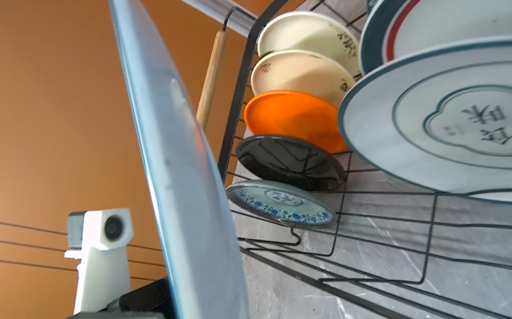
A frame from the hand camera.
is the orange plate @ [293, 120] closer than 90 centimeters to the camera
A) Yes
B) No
A
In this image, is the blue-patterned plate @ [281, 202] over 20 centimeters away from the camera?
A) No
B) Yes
B
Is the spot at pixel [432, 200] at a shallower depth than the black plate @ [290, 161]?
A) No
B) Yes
B
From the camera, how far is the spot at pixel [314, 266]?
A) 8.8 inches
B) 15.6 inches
B
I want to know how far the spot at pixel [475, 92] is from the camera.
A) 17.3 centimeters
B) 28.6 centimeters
A
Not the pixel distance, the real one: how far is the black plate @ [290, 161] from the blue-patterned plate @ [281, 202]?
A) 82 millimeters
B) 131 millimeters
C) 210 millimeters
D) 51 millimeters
D
